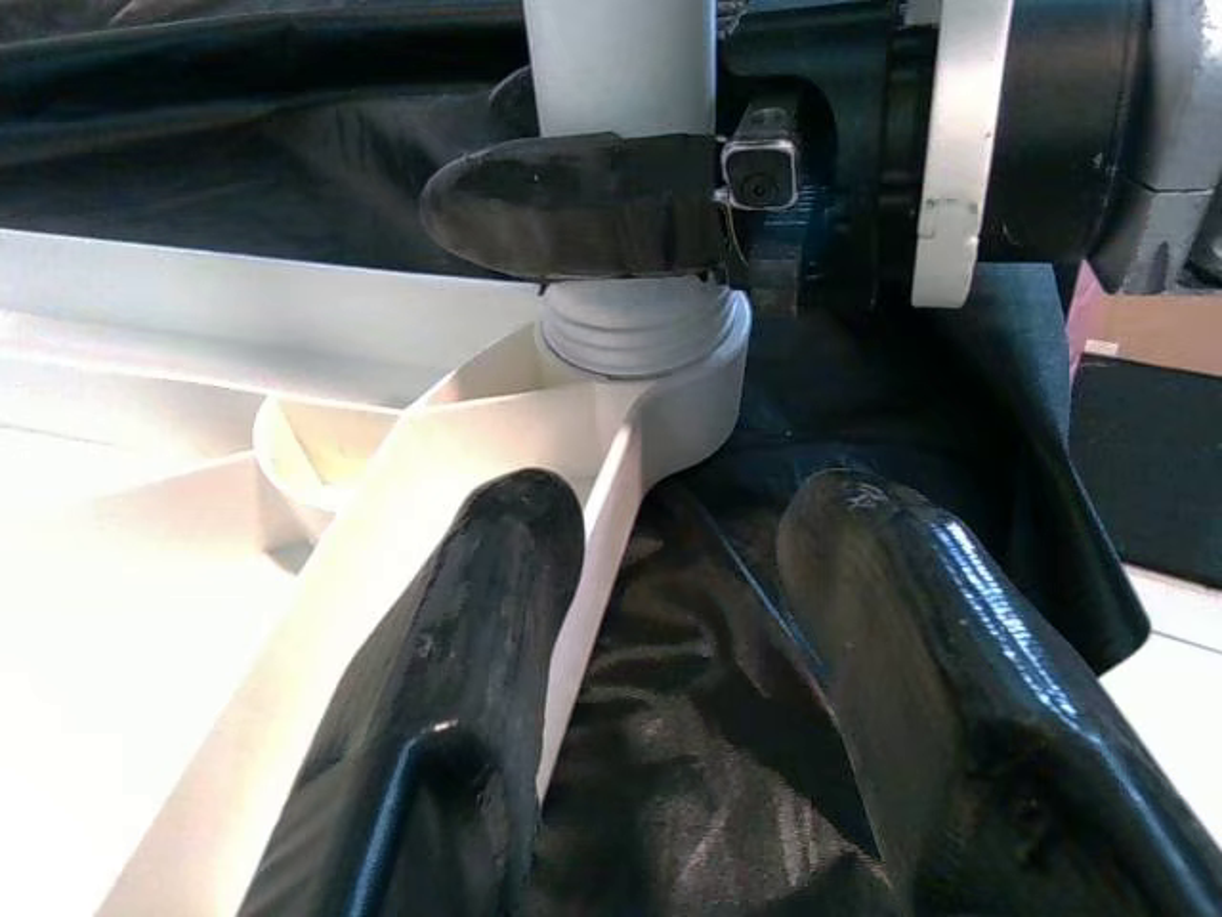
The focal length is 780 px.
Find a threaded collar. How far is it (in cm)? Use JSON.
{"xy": [640, 342], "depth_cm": 18.1}
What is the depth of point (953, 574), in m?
0.069
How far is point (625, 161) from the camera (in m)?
0.134
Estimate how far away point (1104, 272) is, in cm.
13.7
